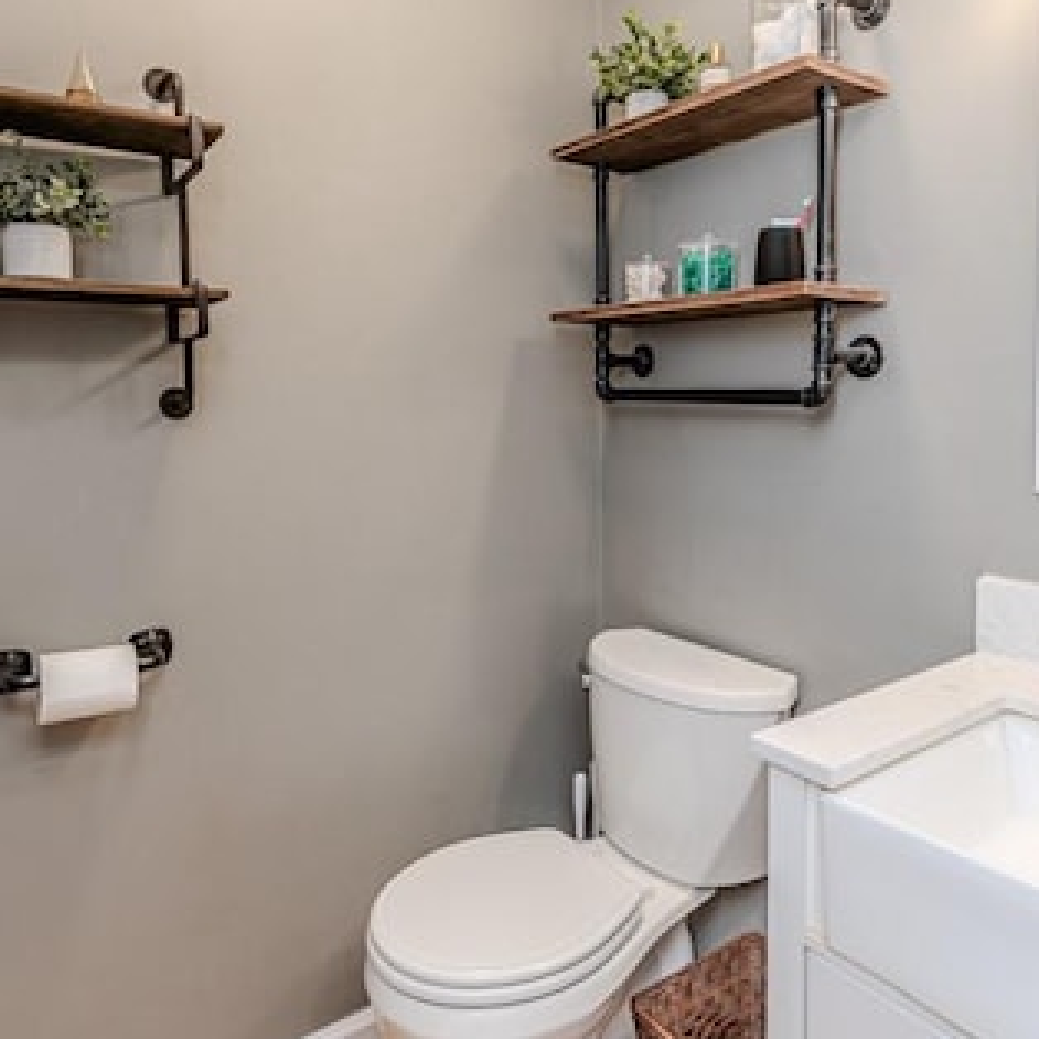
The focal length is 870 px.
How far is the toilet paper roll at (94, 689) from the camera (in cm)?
129.9
